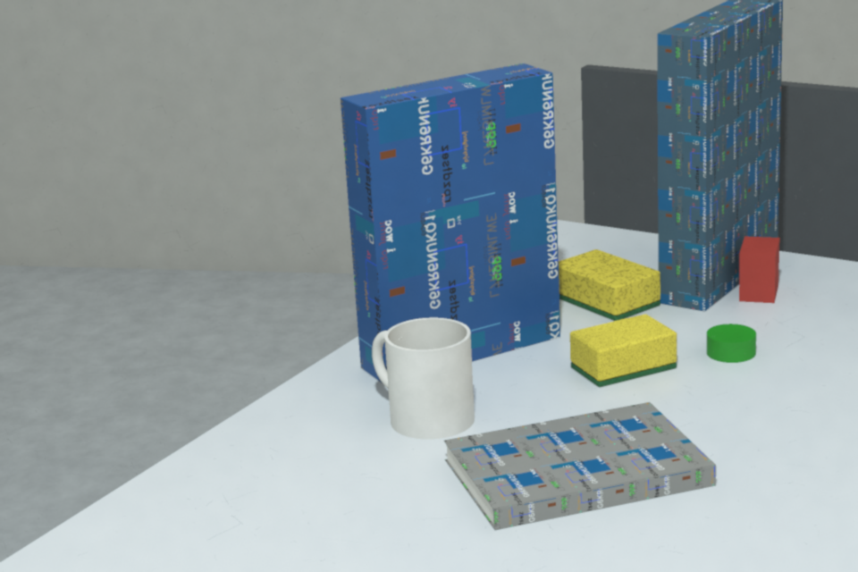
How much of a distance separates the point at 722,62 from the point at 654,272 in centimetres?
23.8

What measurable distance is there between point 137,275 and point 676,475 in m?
3.202

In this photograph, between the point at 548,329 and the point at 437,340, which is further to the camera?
the point at 548,329

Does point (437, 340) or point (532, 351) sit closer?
point (437, 340)

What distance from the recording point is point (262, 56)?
4187 millimetres

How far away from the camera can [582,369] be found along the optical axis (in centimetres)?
163.9

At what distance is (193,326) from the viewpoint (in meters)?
4.066

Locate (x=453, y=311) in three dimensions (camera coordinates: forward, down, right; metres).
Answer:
(1.657, 0.026, 0.025)

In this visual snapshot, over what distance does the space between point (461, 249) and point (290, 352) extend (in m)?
2.276

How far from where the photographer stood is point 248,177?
14.165ft

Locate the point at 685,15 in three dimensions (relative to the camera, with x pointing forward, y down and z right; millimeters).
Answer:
(3925, -646, 614)

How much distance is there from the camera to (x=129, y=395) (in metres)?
3.699

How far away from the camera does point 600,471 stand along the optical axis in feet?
4.607

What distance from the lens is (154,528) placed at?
1.395 meters

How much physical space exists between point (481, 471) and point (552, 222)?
36.0 cm

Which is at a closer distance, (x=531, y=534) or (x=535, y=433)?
(x=531, y=534)

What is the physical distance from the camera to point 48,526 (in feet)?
10.324
